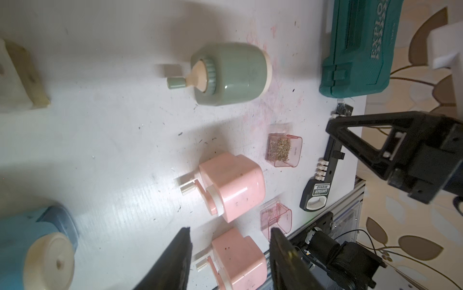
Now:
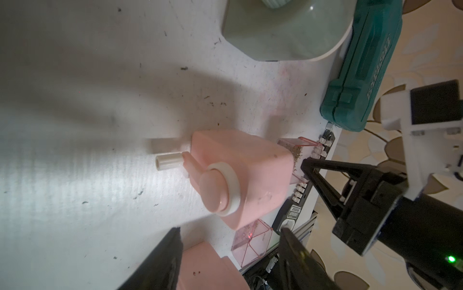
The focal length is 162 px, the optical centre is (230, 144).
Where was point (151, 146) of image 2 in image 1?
[176, 182]
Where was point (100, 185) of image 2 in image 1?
[158, 209]
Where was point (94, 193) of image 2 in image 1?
[157, 213]
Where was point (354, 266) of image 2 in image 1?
[418, 228]
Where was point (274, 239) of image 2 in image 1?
[305, 217]
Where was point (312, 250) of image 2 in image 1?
[368, 218]
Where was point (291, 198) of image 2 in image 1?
[314, 177]
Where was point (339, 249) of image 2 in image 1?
[398, 213]
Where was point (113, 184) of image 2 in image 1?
[165, 207]
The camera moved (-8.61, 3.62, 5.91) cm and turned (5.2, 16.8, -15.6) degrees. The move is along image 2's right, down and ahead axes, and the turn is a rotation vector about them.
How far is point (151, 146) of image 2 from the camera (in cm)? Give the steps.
In image 1: (176, 182)
Lens distortion: small
Corrected for the turn = (176, 182) rotated by (-5.2, -16.8, 15.6) degrees = (101, 179)
Disparity in x = 101 - 151 = -50 px
Pixels from centre = 101 - 230 = -129 px
Depth = (focal length * move right - pixels from centre * move ahead) / disparity = (162 * (-8.61) - (-129) * 5.91) / (-50) = (-1394.82 - (-762.39)) / (-50) = -632.43 / (-50) = 12.6 cm
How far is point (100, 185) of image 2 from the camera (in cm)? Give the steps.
In image 1: (158, 209)
Lens distortion: small
Corrected for the turn = (158, 209) rotated by (-5.2, -16.8, 15.6) degrees = (63, 208)
Disparity in x = 63 - 100 = -37 px
Pixels from centre = 63 - 230 = -167 px
Depth = (focal length * move right - pixels from centre * move ahead) / disparity = (162 * (-8.61) - (-167) * 5.91) / (-37) = (-1394.82 - (-986.97)) / (-37) = -407.85 / (-37) = 11.0 cm
